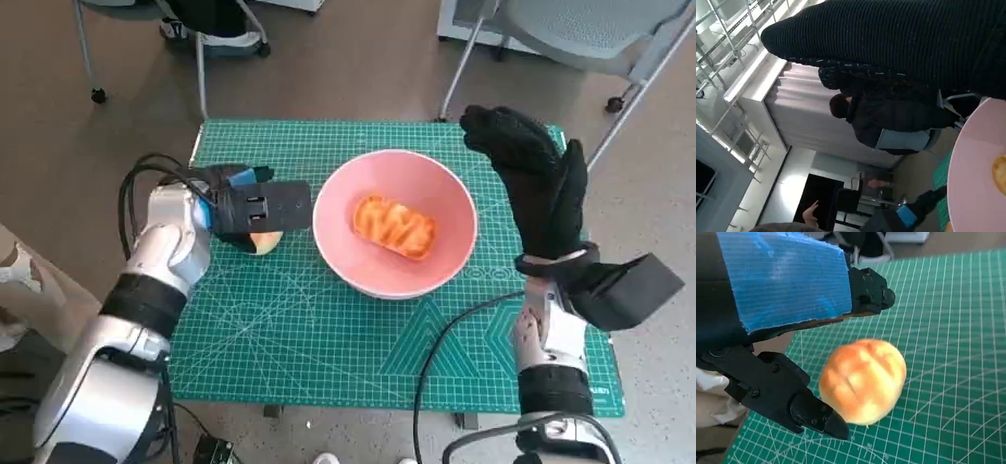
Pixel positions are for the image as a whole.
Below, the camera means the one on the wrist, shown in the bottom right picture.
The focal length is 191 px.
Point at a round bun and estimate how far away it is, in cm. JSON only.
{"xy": [863, 381], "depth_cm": 14.1}
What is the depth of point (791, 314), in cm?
6.5
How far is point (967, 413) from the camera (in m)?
0.15
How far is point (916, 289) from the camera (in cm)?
24.6
